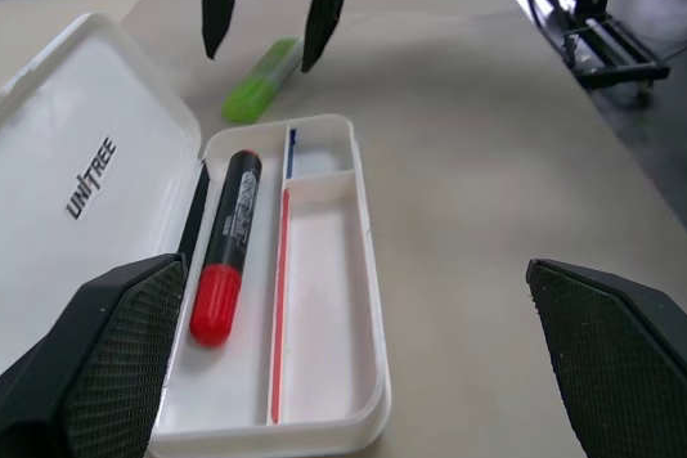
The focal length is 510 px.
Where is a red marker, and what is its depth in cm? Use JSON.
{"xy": [219, 284], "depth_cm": 18.8}
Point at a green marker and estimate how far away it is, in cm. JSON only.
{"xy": [254, 93], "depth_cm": 31.2}
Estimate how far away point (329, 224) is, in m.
0.228
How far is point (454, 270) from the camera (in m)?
0.195
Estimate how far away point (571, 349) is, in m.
0.086
